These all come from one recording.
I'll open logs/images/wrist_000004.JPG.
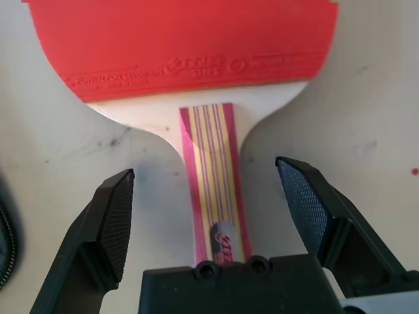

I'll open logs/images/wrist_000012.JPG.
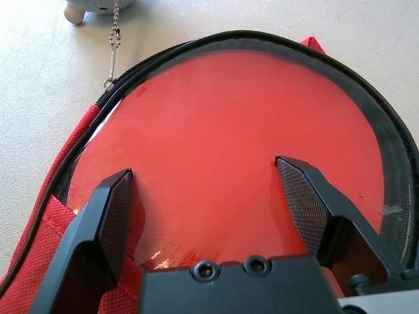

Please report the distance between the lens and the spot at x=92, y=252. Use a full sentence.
As far as I can tell, the spot at x=92, y=252 is 7.7 cm from the camera.
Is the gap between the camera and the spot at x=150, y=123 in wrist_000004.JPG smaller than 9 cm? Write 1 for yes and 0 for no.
0
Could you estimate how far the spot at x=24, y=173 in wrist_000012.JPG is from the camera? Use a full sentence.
As far as I can tell, the spot at x=24, y=173 in wrist_000012.JPG is 14.4 cm from the camera.
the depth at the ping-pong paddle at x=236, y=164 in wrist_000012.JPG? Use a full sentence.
As far as I can tell, the ping-pong paddle at x=236, y=164 in wrist_000012.JPG is 12.5 cm from the camera.
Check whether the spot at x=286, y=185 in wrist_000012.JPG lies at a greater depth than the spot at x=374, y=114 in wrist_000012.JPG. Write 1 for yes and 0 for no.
0
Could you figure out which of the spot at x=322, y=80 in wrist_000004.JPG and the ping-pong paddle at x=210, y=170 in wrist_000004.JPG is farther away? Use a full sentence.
Comparing how far the spot at x=322, y=80 in wrist_000004.JPG and the ping-pong paddle at x=210, y=170 in wrist_000004.JPG are from the camera, the farther is the spot at x=322, y=80 in wrist_000004.JPG.
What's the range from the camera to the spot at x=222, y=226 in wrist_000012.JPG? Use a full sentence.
Seen from the camera, the spot at x=222, y=226 in wrist_000012.JPG lies at a depth of 11.3 cm.
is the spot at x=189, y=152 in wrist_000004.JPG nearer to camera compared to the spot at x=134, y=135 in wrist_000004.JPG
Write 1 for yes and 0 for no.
1
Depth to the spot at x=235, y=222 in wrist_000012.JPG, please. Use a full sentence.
The photo places the spot at x=235, y=222 in wrist_000012.JPG at a depth of 11.4 cm.
